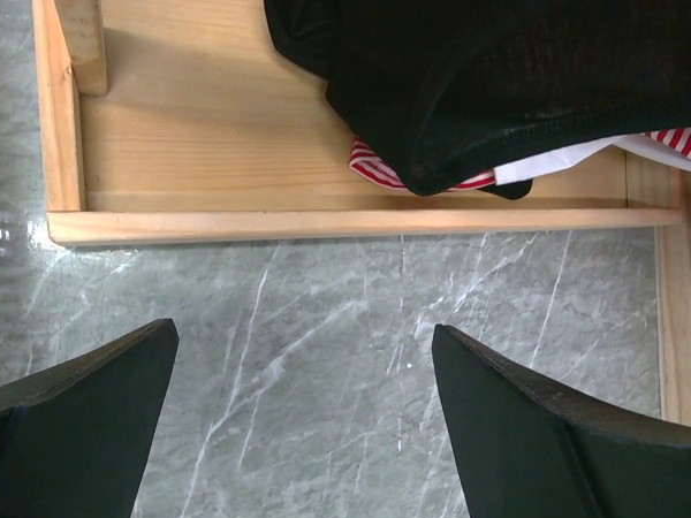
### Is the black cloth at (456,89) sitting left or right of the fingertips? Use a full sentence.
Horizontally, the black cloth at (456,89) is offset from the gripper to the right.

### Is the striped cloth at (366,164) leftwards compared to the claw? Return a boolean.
false

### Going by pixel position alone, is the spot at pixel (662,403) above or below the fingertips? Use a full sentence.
In the picture, the spot at pixel (662,403) is below the fingertips.

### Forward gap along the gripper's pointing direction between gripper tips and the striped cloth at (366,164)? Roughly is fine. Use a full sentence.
The forward offset of the striped cloth at (366,164) from the gripper's fingertips along the tool axis is 22 cm.

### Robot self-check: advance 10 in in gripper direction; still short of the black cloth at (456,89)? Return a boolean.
false

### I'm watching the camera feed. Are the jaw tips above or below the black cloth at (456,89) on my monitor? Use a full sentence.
In the photo, the jaw tips are below the black cloth at (456,89).

